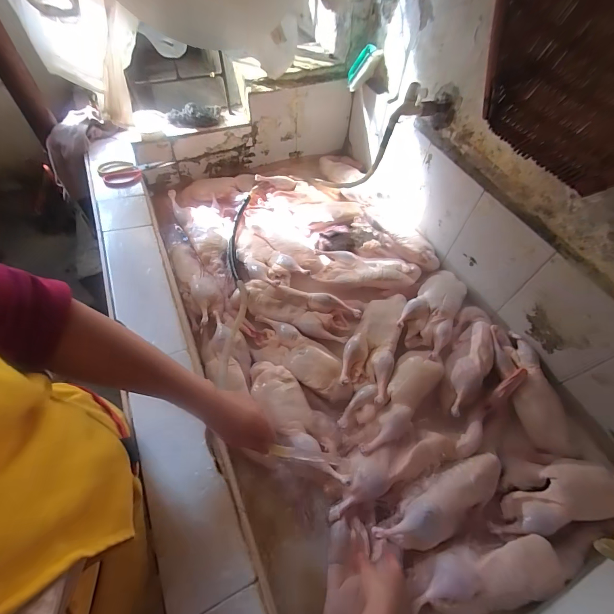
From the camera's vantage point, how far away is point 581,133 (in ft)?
1.505

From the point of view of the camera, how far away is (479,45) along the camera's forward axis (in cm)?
64.6

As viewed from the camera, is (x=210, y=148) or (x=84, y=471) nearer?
(x=84, y=471)

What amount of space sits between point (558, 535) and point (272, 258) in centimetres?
80.3

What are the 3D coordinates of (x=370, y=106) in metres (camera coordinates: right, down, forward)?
(0.199, -0.626, 0.999)

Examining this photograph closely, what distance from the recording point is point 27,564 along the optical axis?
160 millimetres

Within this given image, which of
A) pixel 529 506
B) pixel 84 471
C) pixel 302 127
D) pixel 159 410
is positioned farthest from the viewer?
pixel 302 127

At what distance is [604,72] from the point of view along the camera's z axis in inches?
17.81

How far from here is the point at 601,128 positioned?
44.6 cm

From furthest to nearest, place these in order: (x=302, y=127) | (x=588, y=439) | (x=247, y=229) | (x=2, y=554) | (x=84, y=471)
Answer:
(x=302, y=127), (x=247, y=229), (x=588, y=439), (x=84, y=471), (x=2, y=554)

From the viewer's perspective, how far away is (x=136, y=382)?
0.367m

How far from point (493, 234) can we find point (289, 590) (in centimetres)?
81.4

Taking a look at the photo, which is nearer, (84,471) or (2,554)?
(2,554)

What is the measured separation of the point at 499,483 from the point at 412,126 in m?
0.857

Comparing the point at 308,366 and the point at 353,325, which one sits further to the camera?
the point at 353,325

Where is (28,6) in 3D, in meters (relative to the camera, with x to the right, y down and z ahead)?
(-0.470, -0.509, 0.540)

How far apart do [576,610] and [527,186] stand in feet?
2.327

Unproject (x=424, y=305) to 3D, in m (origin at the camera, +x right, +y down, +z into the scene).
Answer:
(0.291, -0.005, 0.792)

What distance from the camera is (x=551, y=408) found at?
69.3 cm

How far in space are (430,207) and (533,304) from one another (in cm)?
36.2

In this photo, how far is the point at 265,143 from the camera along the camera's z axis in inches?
40.27

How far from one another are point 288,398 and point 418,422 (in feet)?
0.859

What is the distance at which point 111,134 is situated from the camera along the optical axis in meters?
0.834
